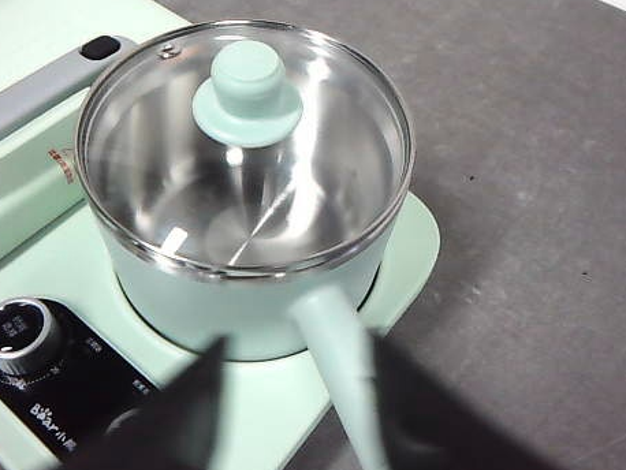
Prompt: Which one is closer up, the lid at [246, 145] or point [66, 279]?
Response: the lid at [246, 145]

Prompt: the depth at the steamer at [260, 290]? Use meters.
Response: 0.256 m

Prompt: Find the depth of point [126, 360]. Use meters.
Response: 0.313 m

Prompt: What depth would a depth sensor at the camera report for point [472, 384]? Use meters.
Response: 0.382 m

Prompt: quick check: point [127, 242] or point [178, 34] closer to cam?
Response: point [127, 242]

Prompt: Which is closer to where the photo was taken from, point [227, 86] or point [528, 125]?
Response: point [227, 86]

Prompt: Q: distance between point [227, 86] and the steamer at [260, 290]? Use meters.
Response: 0.085 m

